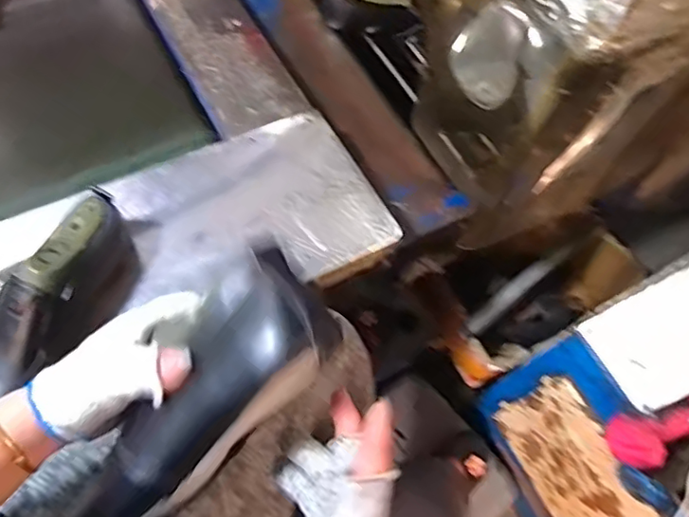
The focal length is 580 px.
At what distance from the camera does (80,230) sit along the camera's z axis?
0.567 m

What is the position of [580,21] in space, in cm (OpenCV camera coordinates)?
(20.0, -20.3, 51.1)

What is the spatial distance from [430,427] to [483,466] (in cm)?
16.8

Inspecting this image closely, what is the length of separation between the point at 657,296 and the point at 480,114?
32.6cm

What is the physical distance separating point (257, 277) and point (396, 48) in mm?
768

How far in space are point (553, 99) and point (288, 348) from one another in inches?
15.84

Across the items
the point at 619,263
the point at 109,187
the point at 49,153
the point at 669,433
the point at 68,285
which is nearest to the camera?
the point at 68,285

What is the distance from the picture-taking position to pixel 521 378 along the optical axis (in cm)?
102.6

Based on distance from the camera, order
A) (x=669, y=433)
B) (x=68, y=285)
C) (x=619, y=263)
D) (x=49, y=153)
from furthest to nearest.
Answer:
1. (x=619, y=263)
2. (x=49, y=153)
3. (x=669, y=433)
4. (x=68, y=285)

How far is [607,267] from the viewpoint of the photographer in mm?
1255

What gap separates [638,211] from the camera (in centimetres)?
131.3

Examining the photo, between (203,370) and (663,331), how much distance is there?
0.659 metres

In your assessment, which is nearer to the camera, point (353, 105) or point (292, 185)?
point (292, 185)

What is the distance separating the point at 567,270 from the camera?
47.93 inches

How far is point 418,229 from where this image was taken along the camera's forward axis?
2.699 feet

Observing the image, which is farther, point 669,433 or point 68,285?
point 669,433

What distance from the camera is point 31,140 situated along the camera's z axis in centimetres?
94.6

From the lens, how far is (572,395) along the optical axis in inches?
35.07

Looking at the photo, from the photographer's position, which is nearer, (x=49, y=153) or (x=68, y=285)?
(x=68, y=285)

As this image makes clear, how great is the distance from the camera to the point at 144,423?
364mm

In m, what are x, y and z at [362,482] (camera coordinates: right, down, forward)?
(0.009, 0.122, 0.323)

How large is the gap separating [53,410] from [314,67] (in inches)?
27.07

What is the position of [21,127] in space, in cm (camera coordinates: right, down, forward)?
(-55.4, -22.4, 93.3)
